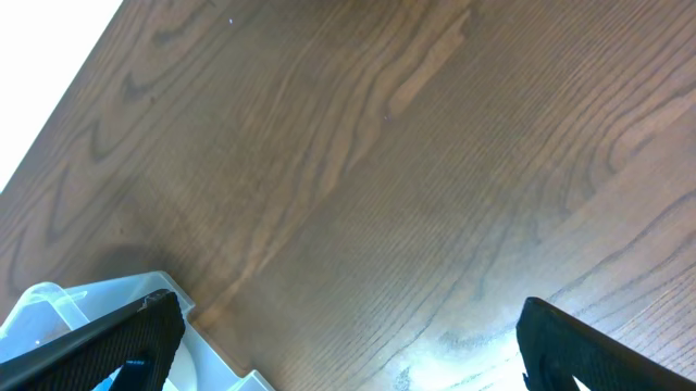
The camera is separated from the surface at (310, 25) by 36.9 cm.
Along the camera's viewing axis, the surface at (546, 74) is 31.4 cm out.
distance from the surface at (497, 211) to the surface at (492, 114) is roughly 9.0 cm
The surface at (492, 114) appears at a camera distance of 32.7 cm.
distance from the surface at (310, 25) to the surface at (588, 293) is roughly 37.3 cm
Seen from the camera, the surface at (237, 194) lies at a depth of 39.9 cm.
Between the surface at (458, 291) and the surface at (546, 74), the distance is 21.6 cm.
